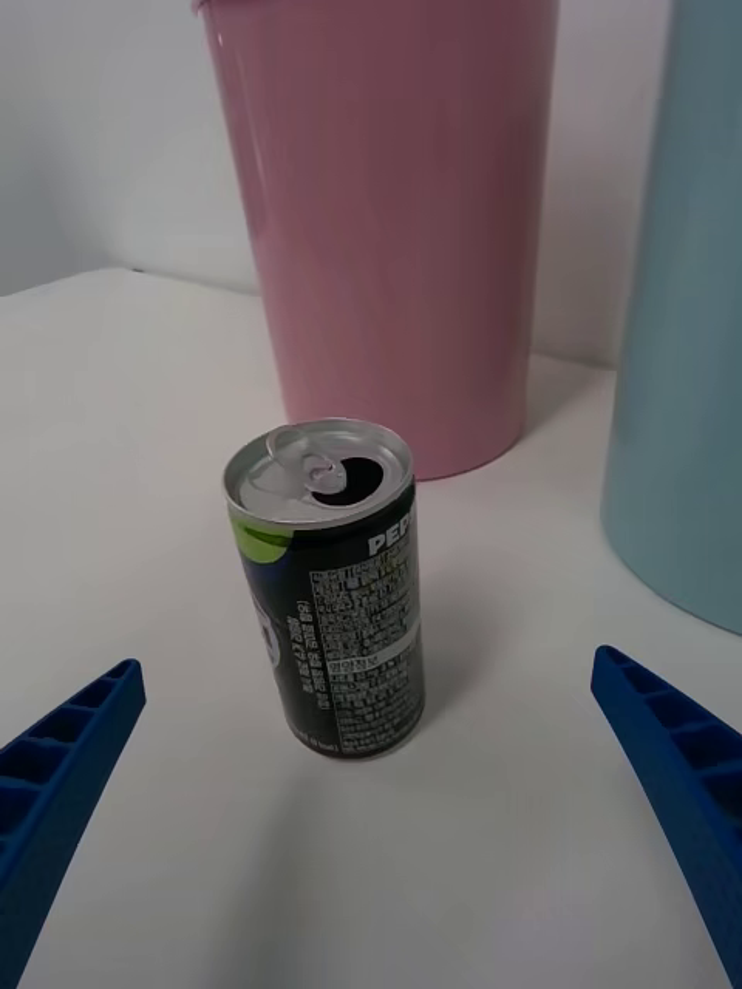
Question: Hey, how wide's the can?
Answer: about 47 mm

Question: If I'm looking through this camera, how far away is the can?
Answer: about 161 mm

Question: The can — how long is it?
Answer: about 112 mm

